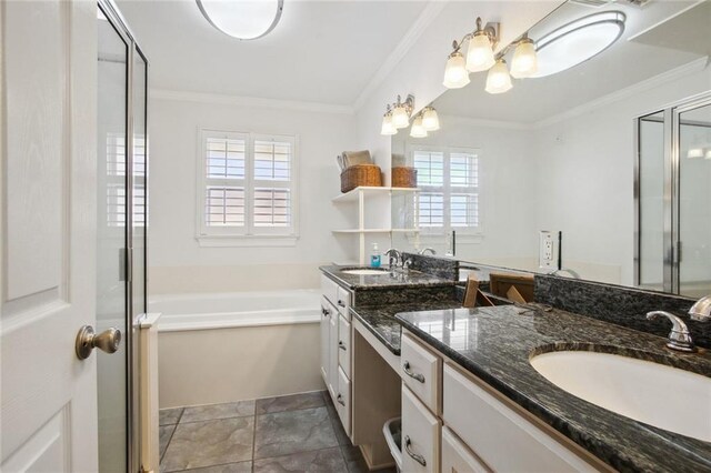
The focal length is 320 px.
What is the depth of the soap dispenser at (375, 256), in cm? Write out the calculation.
Edge pixels: (375, 242), (375, 267)
Actual size ~ 20.3 cm
Apparent size = 267 - 242 = 25 px
Depth = focal length * actual size / apparent size = 320 * 20.3 / 25 = 259.8 cm
